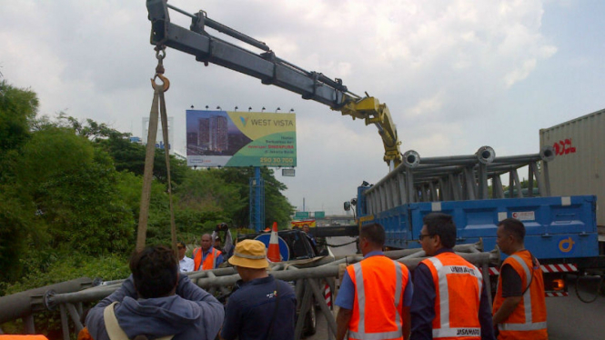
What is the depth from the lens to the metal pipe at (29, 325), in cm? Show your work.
Edge pixels: (28, 314), (31, 334)
Real size across the line of sight ≈ 15.9 cm
Apparent size = sqrt((31 - 28)^2 + (334 - 314)^2) = 20 px
Focal length ≈ 520 px
Depth = focal length * real size / apparent size = 520 * 15.9 / 20 = 413.4 cm
